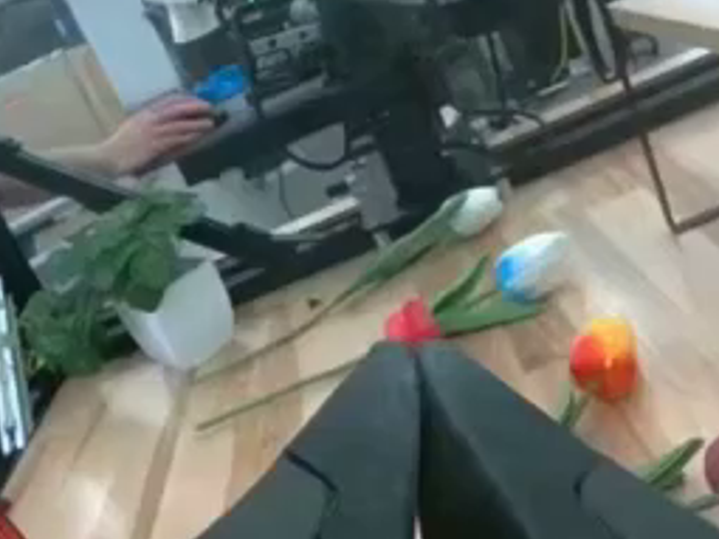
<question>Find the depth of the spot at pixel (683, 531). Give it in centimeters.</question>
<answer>~6.4 cm.</answer>
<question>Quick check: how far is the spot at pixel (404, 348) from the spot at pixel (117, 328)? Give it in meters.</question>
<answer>~0.690 m.</answer>
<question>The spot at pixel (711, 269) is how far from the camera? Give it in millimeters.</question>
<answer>~519 mm.</answer>
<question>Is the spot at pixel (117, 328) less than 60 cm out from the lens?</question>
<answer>No.</answer>
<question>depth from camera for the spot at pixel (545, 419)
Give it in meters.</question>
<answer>~0.084 m.</answer>
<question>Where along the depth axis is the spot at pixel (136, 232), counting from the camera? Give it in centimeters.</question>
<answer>~65.0 cm.</answer>
